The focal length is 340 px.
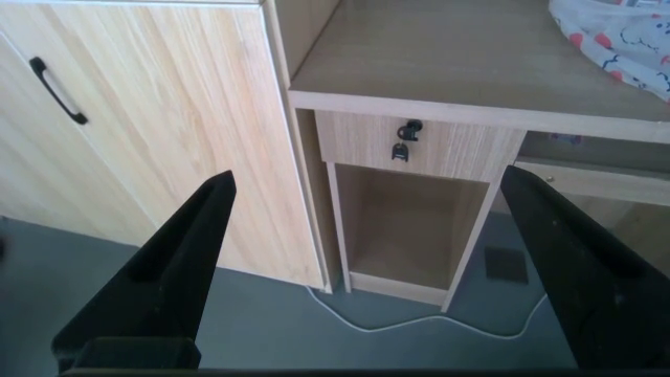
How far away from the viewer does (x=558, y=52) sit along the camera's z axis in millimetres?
464

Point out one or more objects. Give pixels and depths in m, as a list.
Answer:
- shopping bag [618, 36]: 0.409 m
- keyed drawer [404, 146]: 0.476 m

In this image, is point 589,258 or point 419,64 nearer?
point 589,258

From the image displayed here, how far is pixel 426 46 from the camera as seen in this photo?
0.498m

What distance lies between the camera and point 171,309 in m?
0.085

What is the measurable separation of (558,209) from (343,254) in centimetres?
70.7

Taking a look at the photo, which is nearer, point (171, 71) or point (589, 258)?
point (589, 258)

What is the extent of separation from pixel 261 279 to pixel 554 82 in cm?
83.2

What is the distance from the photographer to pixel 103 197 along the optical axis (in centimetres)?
80.4

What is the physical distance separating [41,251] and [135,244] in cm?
32.2

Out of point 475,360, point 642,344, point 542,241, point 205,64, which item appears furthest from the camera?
point 475,360

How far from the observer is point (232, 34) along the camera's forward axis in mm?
407

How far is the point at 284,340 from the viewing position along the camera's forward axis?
2.903 feet

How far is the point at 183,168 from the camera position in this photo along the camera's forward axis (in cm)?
63.4

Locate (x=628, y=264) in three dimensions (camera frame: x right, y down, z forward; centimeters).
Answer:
(7.1, 1.7, 8.3)

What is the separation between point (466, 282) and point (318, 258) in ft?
1.452

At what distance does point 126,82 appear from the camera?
0.508m

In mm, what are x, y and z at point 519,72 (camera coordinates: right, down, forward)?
(240, -157, 444)
